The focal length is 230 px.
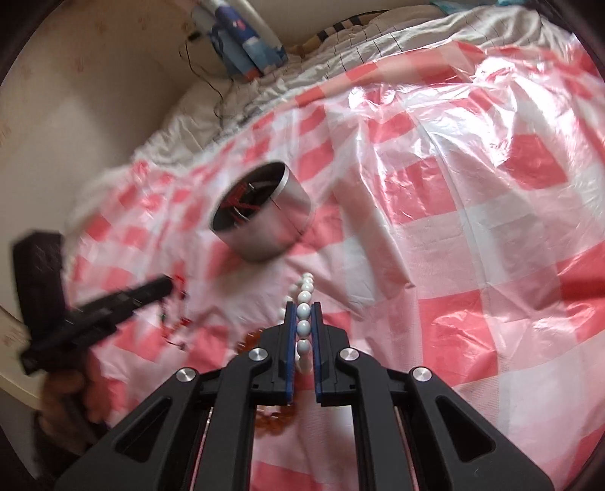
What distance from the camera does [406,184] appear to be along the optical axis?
0.535 feet

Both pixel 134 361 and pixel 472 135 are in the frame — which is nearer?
pixel 472 135

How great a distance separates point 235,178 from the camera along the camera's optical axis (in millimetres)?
352

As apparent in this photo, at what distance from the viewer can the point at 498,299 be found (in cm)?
9.6

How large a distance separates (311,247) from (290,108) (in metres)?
0.342

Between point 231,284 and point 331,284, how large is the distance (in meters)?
0.112

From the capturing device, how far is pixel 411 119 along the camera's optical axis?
20.1 cm

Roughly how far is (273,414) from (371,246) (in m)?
0.125

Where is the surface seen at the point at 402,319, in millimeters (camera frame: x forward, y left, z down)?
(108, -50, 34)

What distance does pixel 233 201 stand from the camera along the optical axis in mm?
240

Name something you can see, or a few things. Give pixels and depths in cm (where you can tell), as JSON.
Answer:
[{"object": "white bead bracelet", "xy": [306, 287]}, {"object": "tin", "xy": [276, 230], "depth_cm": 19.9}]

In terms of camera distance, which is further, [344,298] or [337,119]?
[337,119]

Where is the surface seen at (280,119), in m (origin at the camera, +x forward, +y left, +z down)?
(0.391, 0.045, -0.257)

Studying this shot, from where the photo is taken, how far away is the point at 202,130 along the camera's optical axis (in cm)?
69.2

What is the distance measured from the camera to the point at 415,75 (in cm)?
25.0

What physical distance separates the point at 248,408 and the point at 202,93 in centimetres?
98.6

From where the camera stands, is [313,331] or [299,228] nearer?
[313,331]

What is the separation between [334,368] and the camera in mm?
73
